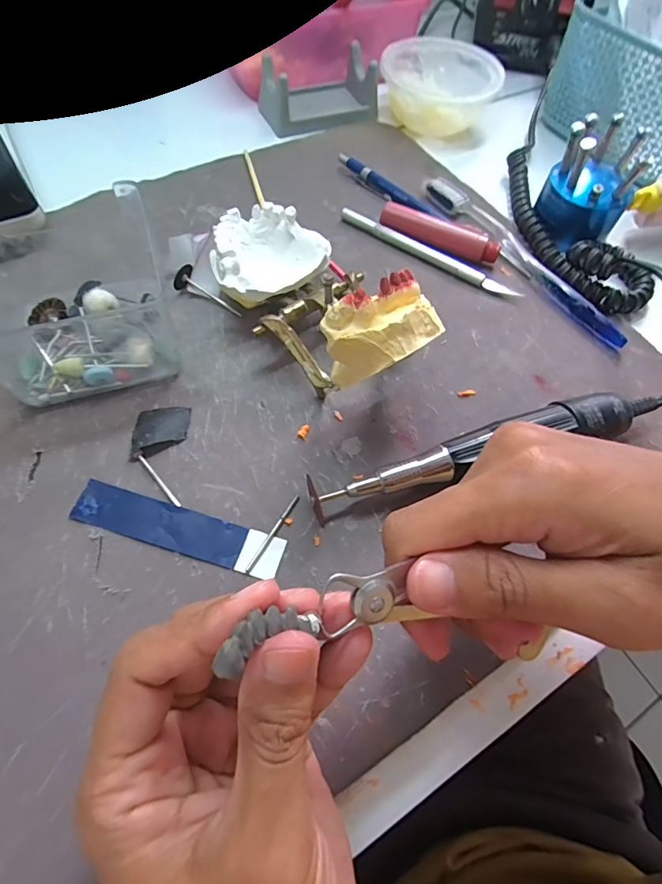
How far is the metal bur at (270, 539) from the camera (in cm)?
21.9
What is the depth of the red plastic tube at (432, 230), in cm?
31.9
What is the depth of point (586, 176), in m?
0.294
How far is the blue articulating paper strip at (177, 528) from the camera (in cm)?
21.7
